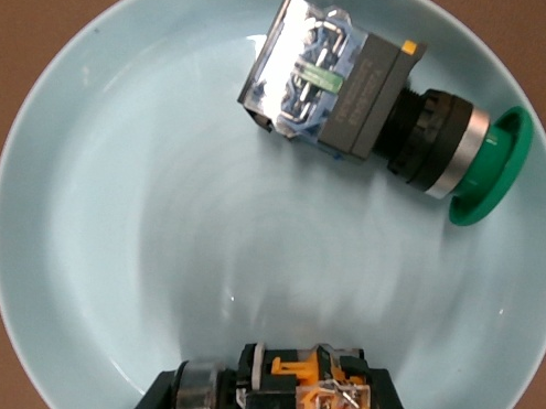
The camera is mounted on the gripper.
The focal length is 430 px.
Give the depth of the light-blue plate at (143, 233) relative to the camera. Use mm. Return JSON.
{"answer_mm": 157}
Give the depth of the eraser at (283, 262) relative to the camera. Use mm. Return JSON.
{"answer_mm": null}
